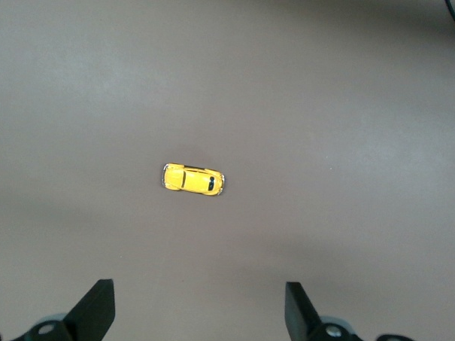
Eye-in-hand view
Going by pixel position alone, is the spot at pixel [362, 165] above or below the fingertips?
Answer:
Above.
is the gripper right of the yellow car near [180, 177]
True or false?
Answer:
True.
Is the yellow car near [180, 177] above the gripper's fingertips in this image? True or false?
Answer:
True.
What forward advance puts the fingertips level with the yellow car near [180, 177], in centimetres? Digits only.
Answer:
35.9
